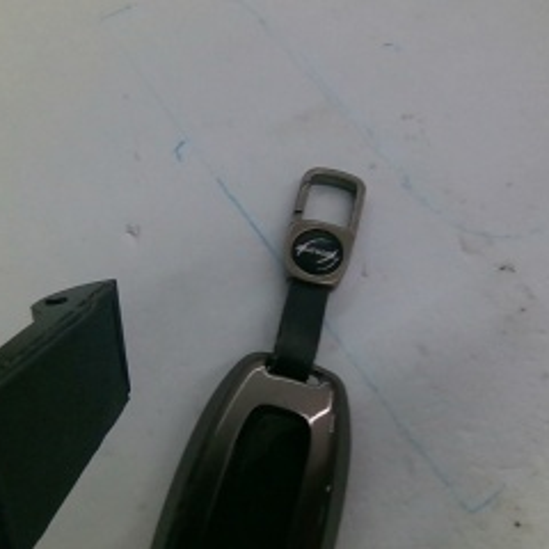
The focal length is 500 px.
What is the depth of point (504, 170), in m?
0.177
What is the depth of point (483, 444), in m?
0.139
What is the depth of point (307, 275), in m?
0.145
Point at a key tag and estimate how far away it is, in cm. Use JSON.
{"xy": [255, 497], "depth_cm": 11.5}
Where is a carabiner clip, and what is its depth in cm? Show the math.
Position in the image: (319, 241)
Edges: (293, 218), (355, 235)
Apparent size = √((355 − 293)² + (235 − 218)²) = 64 px
Actual size ≈ 2.0 cm
Distance = focal length × actual size ÷ apparent size = 500 × 2.0 ÷ 64 = 15.6 cm
